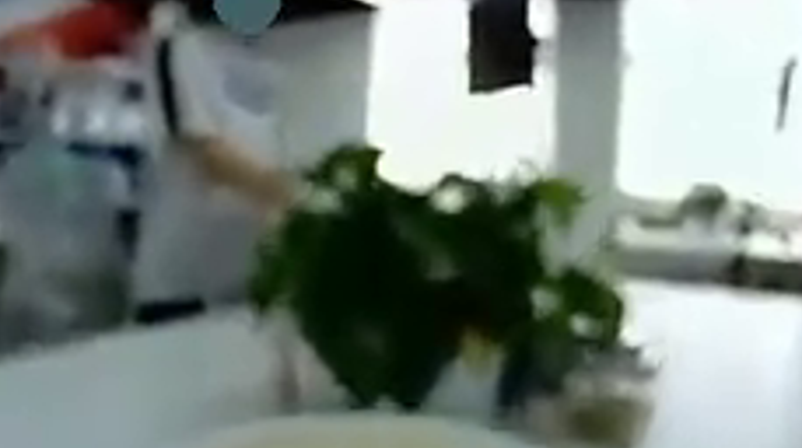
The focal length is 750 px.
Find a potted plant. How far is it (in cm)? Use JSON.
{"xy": [425, 278], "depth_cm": 65.0}
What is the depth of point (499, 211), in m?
0.707
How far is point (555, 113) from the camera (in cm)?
550.0
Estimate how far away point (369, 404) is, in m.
0.734
